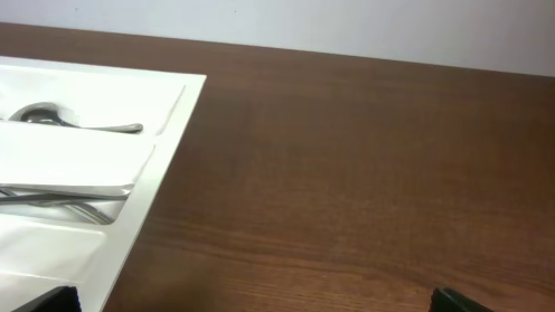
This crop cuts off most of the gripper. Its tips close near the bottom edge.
Moving straight along its axis, the tool tip reaches the level of the spoon at [38, 113] after 30.9 centimetres.
For the fingers to line up with the spoon at [38, 113], the hand should shift 23.3 centimetres to the left.
